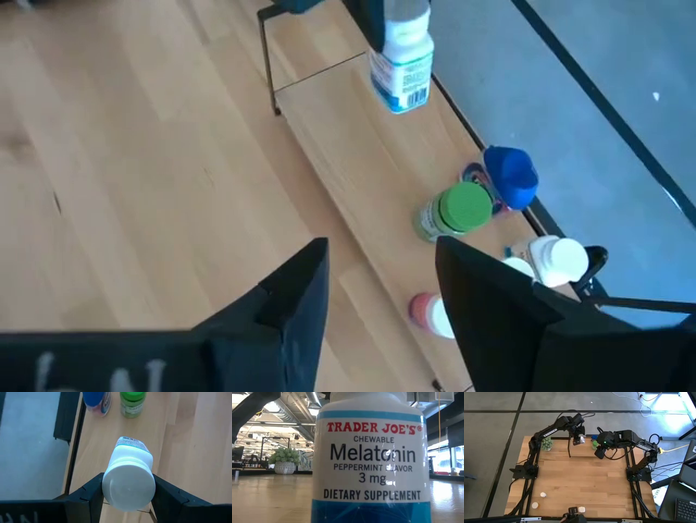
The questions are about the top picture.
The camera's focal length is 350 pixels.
[request] Say how the jaws should travel, in their own frame, to arrive at the pink-red bottle at column 428, row 314.
[reply] Right 6.8cm, then down 17.1cm, then forward 17.9cm
[request] left/right + up/down from the gripper's centerline to the white bottle at column 557, row 259
[reply] Right 19.1cm, then down 12.1cm
[request] How far do I shift left or right to line up with the blue bottle at column 509, row 173?
[reply] Right 15.1cm
[request] What forward advance puts the fingertips level with the blue bottle at column 509, row 173?
[reply] About 23.8cm
[request] The green bottle at column 462, row 209 closer than 10cm to the fingertips?
[reply] No
